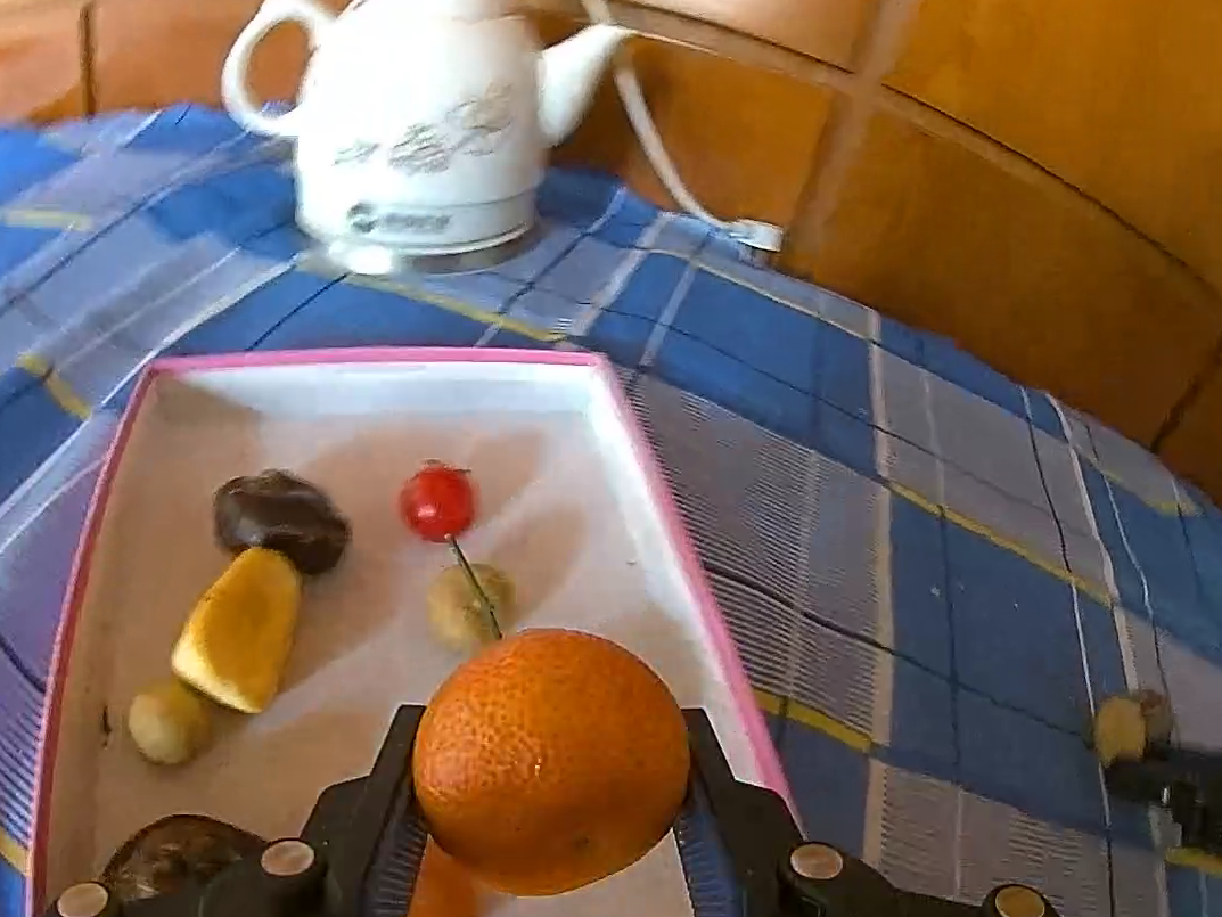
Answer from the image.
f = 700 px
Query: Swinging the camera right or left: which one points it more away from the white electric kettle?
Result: right
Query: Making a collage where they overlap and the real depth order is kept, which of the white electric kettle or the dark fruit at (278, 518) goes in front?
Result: the dark fruit
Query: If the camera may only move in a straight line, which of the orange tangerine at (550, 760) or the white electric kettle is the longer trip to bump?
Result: the white electric kettle
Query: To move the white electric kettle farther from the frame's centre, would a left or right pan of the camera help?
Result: right
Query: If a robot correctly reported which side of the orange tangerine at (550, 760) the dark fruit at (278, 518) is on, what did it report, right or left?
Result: left
